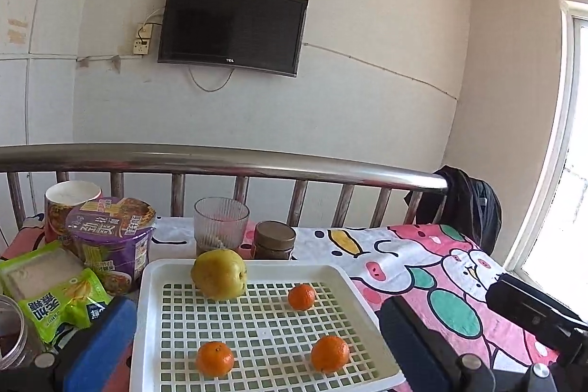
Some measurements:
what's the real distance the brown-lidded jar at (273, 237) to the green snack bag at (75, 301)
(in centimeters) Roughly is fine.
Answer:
Roughly 31 cm.
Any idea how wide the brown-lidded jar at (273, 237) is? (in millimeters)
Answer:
Maybe 66 mm.
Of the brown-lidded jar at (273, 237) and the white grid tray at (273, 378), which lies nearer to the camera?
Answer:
the white grid tray
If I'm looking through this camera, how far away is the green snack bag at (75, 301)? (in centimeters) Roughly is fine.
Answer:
28 cm.
